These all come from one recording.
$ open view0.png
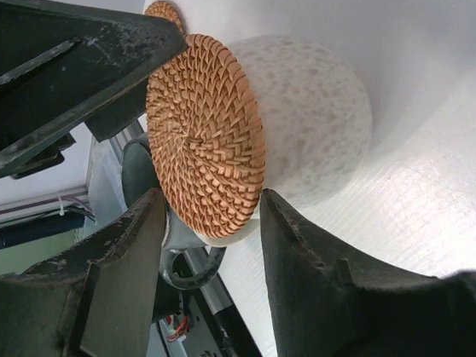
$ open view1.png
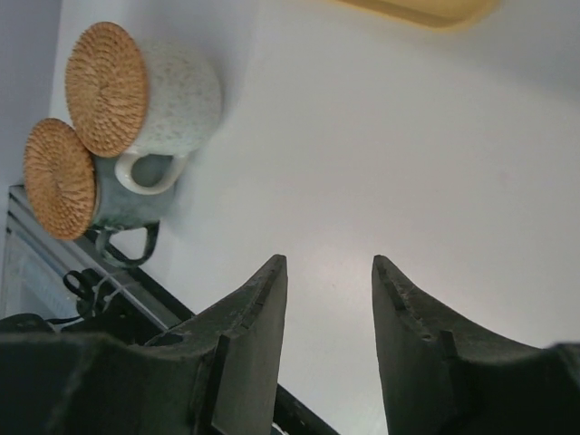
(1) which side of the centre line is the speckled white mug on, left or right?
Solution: left
